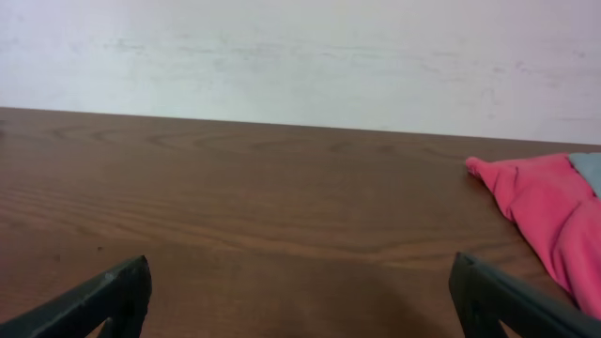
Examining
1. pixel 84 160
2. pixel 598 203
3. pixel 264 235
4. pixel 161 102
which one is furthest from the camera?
pixel 161 102

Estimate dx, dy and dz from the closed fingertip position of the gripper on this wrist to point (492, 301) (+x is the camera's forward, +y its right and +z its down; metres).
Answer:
(-0.019, 0.049, -0.001)

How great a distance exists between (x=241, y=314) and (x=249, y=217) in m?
0.129

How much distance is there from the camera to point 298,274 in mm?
300

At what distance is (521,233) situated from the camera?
1.165 ft

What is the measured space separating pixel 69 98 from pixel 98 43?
0.509ft

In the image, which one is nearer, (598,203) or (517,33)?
(598,203)

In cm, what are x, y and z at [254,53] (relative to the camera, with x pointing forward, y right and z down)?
(55.0, -7.7, -20.5)

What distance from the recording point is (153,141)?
0.543 meters

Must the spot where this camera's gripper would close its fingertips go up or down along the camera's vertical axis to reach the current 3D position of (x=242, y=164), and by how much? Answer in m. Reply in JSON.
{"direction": "up", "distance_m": 0.039}

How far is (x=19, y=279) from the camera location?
0.288 m

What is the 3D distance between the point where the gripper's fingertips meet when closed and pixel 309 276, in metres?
0.216

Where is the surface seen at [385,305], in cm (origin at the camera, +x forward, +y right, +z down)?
(27.2, 7.9, 12.4)

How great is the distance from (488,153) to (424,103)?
13.8 centimetres

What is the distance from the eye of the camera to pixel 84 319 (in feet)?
0.220

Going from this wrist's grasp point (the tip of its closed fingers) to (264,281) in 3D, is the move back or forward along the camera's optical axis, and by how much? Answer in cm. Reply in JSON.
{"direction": "forward", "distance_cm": 19.8}

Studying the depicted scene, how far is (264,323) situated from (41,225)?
0.292 m

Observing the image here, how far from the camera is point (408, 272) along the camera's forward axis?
0.996 feet

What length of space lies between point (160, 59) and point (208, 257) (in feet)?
1.427

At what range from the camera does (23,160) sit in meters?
0.476

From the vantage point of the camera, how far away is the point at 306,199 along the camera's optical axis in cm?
40.4

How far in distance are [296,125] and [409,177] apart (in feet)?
0.827

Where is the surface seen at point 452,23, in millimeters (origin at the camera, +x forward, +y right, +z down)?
(488, 250, -232)

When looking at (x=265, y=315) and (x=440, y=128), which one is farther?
(x=440, y=128)

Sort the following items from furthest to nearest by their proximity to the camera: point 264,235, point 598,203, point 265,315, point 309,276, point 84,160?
point 84,160 → point 598,203 → point 264,235 → point 309,276 → point 265,315

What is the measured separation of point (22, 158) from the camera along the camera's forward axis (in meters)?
0.482

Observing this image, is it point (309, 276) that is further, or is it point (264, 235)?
point (264, 235)
